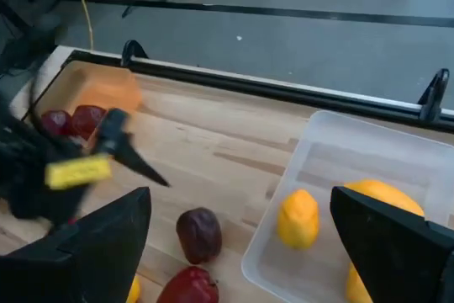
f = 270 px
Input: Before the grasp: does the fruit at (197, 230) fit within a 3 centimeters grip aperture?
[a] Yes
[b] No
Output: [b]
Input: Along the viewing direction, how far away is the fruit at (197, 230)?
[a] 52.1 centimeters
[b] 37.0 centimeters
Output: [b]
